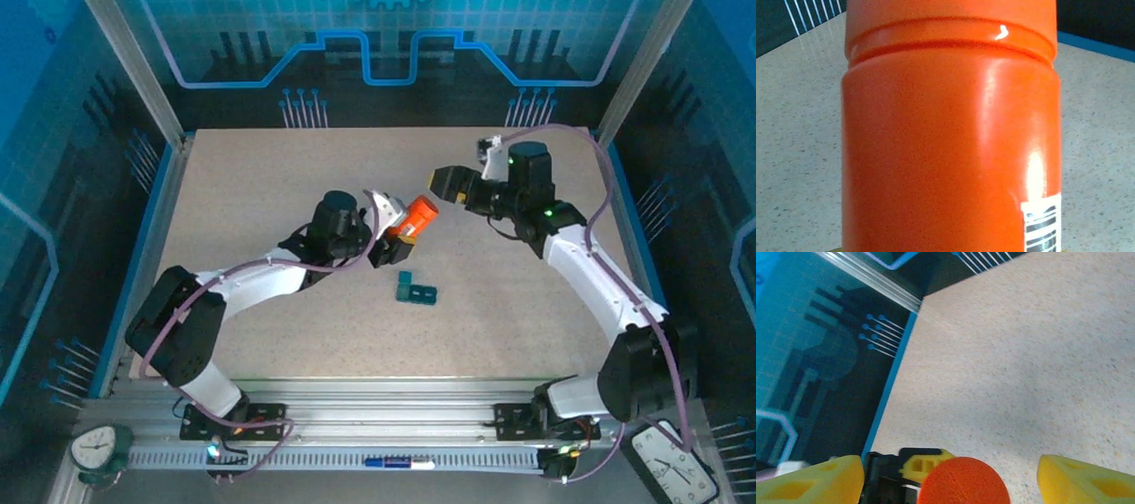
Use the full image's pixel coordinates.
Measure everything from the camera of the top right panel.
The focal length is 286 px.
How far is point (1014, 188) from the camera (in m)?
0.051
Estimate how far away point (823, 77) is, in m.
0.434
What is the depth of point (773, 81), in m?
0.425
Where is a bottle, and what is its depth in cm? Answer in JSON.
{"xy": [947, 164], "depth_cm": 4.9}
